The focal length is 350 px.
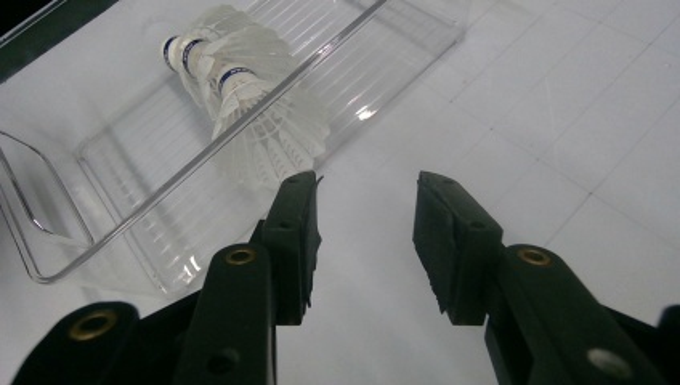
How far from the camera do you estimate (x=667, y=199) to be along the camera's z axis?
0.17m

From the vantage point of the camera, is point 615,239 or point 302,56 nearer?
point 615,239

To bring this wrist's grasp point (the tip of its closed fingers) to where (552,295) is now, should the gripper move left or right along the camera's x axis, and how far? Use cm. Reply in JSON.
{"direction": "right", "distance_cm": 2.8}

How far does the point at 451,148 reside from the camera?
20.1 cm

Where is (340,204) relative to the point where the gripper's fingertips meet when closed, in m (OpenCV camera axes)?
(-0.008, 0.000, 0.087)

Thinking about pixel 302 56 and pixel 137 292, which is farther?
pixel 302 56

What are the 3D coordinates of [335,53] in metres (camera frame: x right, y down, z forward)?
(-0.002, -0.097, 0.243)

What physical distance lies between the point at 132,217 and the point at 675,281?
9.17 inches

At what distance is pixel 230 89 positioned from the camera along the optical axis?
173 millimetres

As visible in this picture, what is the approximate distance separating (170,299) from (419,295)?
138mm

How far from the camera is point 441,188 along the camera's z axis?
3.72 inches

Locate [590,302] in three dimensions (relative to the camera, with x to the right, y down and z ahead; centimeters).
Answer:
(4.2, 1.9, 5.8)

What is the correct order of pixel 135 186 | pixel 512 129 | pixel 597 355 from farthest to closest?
pixel 135 186 → pixel 512 129 → pixel 597 355

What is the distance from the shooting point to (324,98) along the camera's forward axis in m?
0.23

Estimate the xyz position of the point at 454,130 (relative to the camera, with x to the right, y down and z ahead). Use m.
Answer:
(0.068, -0.036, 0.205)

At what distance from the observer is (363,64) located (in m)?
0.23

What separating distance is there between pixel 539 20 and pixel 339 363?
24.1 centimetres

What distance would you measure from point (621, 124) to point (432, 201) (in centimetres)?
16.5

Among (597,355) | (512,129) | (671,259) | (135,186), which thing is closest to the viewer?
(597,355)

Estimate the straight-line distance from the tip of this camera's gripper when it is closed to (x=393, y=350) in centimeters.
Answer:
8.9

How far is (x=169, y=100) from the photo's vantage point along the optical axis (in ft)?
0.84

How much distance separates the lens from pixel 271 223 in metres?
0.08

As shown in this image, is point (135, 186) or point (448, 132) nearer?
point (448, 132)

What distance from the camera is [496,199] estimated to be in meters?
0.18

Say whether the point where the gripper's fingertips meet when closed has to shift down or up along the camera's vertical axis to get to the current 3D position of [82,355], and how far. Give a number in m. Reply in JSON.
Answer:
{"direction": "down", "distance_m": 0.018}

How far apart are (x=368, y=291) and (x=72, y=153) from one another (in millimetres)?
240

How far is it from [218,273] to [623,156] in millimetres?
209
